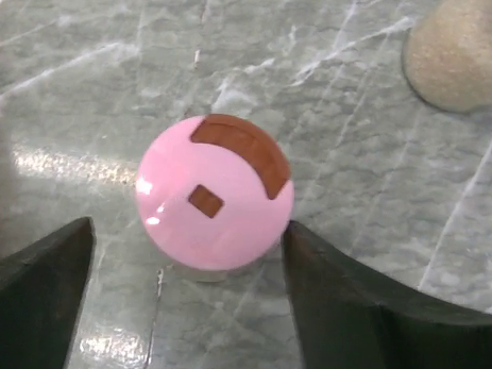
In the approach direction, what's the distance between the fingertips and the small spice jar located at (467, 53)? Report lengths in millimetres. Answer in JSON. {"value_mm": 86}
On which side, left or right, of the fingers is the small spice jar located at (467, 53)? Answer in JSON. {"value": "right"}
